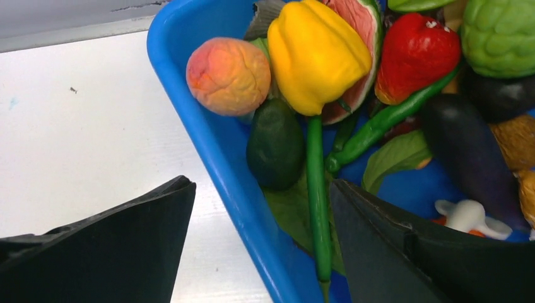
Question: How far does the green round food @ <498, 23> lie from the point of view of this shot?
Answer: 0.171 metres

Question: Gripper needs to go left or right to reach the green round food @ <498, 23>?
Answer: right

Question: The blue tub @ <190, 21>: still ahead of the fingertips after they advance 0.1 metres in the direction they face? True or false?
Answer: true

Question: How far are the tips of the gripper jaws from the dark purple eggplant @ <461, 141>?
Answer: 0.183 metres

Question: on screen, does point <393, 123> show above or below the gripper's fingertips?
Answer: above

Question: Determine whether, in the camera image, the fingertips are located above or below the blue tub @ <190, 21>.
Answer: below

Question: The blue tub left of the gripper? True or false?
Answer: true

